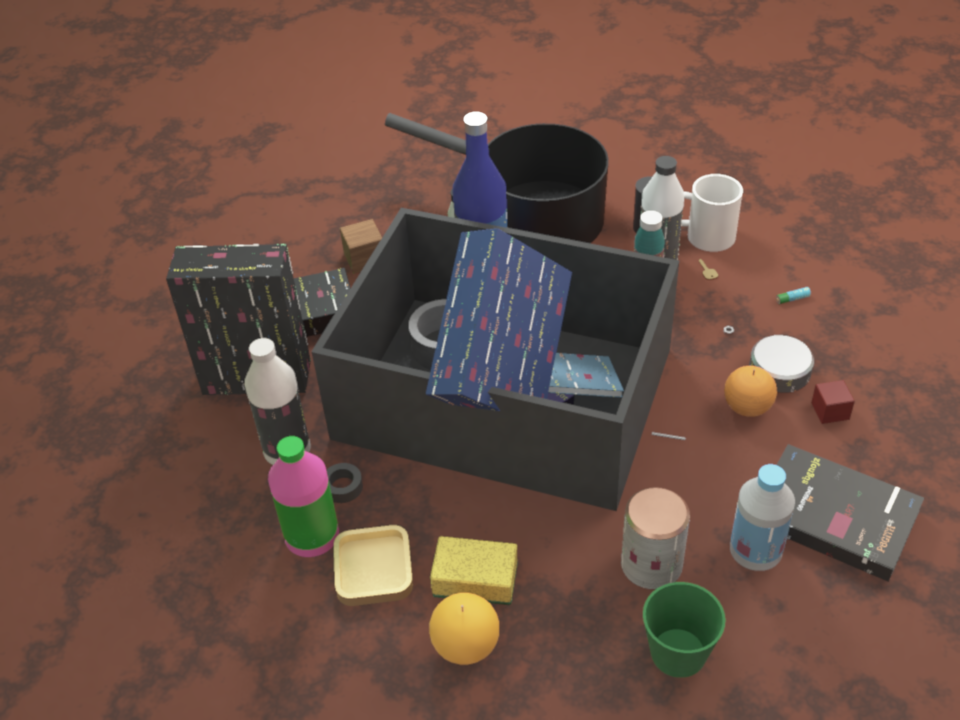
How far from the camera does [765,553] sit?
138.8 cm

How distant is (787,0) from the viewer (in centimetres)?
234.5

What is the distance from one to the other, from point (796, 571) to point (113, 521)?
860mm

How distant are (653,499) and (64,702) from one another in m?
0.711

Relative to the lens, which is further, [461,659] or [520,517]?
[520,517]

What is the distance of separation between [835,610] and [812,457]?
211 mm

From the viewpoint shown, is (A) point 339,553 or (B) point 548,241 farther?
(B) point 548,241

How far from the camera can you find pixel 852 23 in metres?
2.274

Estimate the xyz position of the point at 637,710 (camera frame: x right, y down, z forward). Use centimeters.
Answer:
(17.4, 38.7, 129.5)

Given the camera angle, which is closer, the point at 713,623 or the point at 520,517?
the point at 713,623

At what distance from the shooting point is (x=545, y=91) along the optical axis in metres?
2.155

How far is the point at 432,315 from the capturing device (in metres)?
1.699

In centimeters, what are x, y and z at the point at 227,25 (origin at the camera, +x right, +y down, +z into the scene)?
(-51.1, -67.7, 237.0)

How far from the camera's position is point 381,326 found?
1658 millimetres

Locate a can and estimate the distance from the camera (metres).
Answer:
[654, 537], 1.325 metres

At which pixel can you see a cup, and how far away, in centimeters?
(682, 627), 135.5 centimeters

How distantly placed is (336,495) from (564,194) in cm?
70.1

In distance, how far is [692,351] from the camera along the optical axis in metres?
1.675

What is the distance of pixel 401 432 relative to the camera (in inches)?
59.89
